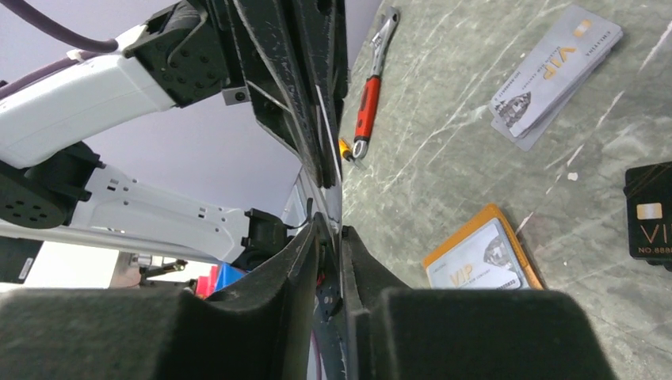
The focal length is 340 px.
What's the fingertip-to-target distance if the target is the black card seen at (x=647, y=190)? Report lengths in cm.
Approx. 18.7 cm
